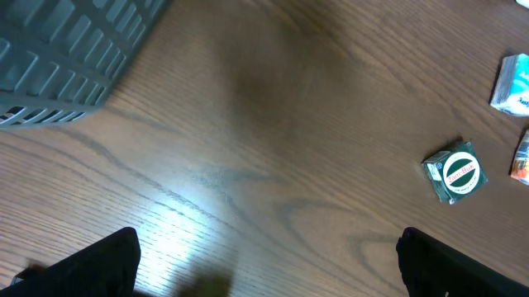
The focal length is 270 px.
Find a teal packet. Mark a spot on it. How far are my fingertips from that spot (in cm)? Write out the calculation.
Where the fingertips would meet: at (263, 243), depth ≈ 9.5 cm
Teal packet: at (509, 101), depth ≈ 35.7 cm
Forward = object depth - fingertip depth = 35.7 - 9.5 = 26.2 cm
Right of the fingertips ≈ 32.8 cm
Down from the fingertips ≈ -9.7 cm
Total distance = √(forward² + right² + down²) = √(26.2² + 32.8² + (-9.7)²) = 43.1 cm
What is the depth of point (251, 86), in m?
0.333
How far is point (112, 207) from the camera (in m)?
0.312
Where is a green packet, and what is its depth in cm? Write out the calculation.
Pixel: (452, 167)
Opposite edges: (432, 184), (478, 161)
Apparent span = √((478 - 432)² + (184 - 161)²) = 51 px
Actual span ≈ 6.8 cm
Depth = focal length × actual span / apparent span = 270 × 6.8 / 51 = 36.0 cm
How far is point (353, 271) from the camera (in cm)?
35.8
